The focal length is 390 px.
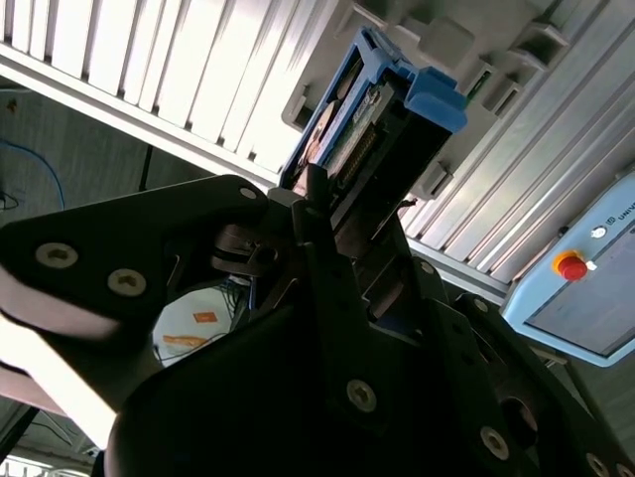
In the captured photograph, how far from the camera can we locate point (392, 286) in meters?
0.127

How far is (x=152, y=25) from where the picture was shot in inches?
15.51

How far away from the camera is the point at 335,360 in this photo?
0.071 metres

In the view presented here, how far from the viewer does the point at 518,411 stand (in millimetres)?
98

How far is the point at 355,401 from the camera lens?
6.5cm

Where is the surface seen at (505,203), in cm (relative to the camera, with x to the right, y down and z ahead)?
(23.4, -4.1, 48.3)

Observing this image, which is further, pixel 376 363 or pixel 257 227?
pixel 257 227

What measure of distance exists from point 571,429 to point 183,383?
3.27 inches

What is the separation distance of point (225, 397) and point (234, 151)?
1.413ft

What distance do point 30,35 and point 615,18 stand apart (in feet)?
1.918

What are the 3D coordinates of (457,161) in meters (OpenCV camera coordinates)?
(0.162, -0.086, 0.448)

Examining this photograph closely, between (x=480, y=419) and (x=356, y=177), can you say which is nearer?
(x=480, y=419)

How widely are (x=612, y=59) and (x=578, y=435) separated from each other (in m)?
0.448

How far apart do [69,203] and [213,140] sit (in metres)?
1.308

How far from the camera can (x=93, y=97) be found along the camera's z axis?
43.6 centimetres

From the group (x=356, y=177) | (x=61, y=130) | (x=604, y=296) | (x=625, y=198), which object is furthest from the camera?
(x=61, y=130)

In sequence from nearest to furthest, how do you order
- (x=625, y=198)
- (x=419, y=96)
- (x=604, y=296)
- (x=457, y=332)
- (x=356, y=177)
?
(x=457, y=332), (x=419, y=96), (x=356, y=177), (x=625, y=198), (x=604, y=296)

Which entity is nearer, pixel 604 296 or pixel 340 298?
pixel 340 298

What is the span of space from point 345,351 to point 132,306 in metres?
0.039

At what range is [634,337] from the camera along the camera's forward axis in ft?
1.850

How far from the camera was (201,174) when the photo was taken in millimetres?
1377

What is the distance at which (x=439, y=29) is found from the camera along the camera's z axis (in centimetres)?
25.9

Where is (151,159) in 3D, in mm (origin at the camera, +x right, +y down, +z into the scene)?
(-573, -267, 1359)
